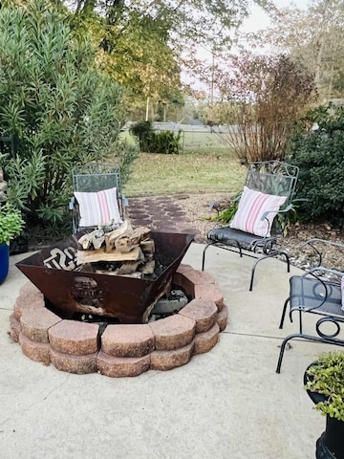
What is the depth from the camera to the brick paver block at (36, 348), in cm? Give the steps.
Opposite edges: (19, 333), (49, 364)
Real size across the line of sight ≈ 25.4 cm
Size in the image = sqrt((49 - 19)^2 + (364 - 333)^2) = 43 px
Focal length ≈ 380 px
Depth = focal length * real size / size in the image = 380 * 25.4 / 43 = 224.5 cm
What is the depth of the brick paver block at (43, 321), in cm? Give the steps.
Opposite edges: (23, 310), (52, 326)
Real size across the line of sight ≈ 19.8 cm
Size in the image = sqrt((52 - 23)^2 + (326 - 310)^2) = 33 px
Depth = focal length * real size / size in the image = 380 * 19.8 / 33 = 228.0 cm
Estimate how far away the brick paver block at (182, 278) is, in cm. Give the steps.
Opposite edges: (182, 264), (182, 287)
Real size across the line of sight ≈ 17.8 cm
Size in the image = 287 - 264 = 23 px
Depth = focal length * real size / size in the image = 380 * 17.8 / 23 = 294.1 cm
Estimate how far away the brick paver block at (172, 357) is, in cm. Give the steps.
Opposite edges: (149, 363), (194, 350)
Real size across the line of sight ≈ 25.9 cm
Size in the image = sqrt((194 - 149)^2 + (363 - 350)^2) = 47 px
Depth = focal length * real size / size in the image = 380 * 25.9 / 47 = 209.4 cm
